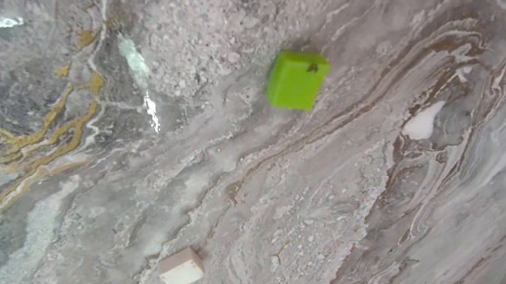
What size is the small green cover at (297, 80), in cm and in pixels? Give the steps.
True size ≈ 1.9 cm
Opposite edges: (295, 109), (300, 53)
Size in the image = sqrt((300 - 295)^2 + (109 - 53)^2) = 56 px
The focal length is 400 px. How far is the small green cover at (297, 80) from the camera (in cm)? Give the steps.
Distance = focal length * true size / size in the image = 400 * 1.9 / 56 = 13.6 cm
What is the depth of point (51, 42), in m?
0.115
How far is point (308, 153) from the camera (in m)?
0.174
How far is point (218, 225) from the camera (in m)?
0.187
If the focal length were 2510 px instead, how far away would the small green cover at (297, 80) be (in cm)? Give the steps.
Distance = focal length * true size / size in the image = 2510 * 1.9 / 56 = 85.2 cm
